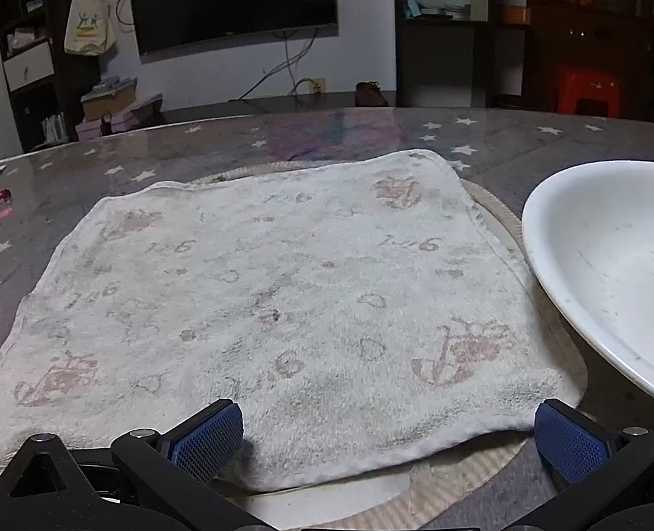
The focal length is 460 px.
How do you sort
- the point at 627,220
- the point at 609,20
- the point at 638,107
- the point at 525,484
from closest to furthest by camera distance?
the point at 525,484
the point at 627,220
the point at 609,20
the point at 638,107

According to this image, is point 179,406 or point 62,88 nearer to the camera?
point 179,406

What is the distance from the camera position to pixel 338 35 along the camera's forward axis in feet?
6.766

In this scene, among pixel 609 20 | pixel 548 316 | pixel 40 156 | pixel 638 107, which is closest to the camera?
pixel 548 316

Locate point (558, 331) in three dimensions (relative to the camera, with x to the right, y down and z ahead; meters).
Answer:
(0.101, 0.029, 0.182)

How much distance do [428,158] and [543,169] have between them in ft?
0.323

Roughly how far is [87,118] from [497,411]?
96.12 inches

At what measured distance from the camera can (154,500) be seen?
7.2 centimetres

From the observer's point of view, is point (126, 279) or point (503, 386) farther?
point (126, 279)

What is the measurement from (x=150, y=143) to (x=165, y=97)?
205.6 cm

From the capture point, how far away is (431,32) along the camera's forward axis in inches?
74.78

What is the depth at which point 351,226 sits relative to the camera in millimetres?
289

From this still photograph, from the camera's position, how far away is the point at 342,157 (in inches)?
15.34

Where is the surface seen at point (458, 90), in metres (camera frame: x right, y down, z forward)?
(0.611, -0.856, 2.043)

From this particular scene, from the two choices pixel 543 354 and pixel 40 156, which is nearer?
pixel 543 354

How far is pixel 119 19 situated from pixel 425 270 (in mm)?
2506

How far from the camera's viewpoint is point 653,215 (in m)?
0.231

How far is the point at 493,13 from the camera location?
1.593m

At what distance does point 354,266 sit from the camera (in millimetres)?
251

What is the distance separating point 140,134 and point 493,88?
1920 millimetres

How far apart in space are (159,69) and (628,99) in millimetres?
2518

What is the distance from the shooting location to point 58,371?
201 mm

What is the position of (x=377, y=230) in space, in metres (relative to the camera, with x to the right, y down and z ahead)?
(0.031, -0.022, 0.280)
